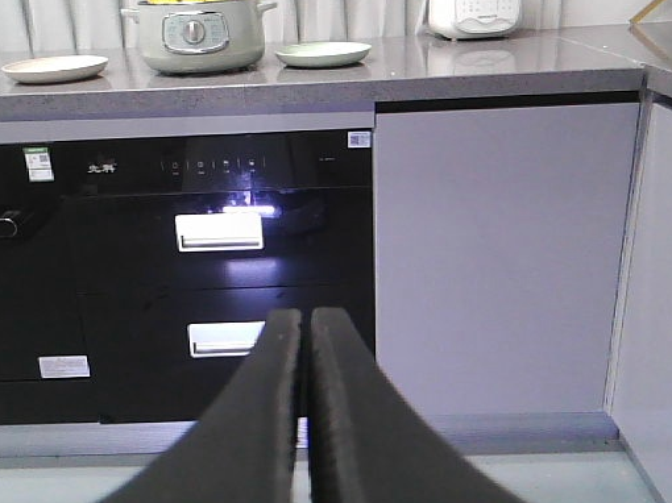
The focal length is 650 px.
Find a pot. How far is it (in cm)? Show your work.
Pixel: (186, 37)
Endpoints: (139, 39), (262, 32)
Apparent size = sqrt((262 - 139)^2 + (39 - 32)^2) = 123 px
Actual size: about 23.7 cm
Distance from the camera = focal length * actual size / apparent size = 650 * 23.7 / 123 = 125.2 cm
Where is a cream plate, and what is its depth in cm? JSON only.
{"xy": [54, 66], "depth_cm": 134.0}
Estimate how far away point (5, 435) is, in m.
1.422
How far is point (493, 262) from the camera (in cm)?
125.5
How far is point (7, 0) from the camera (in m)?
1.720
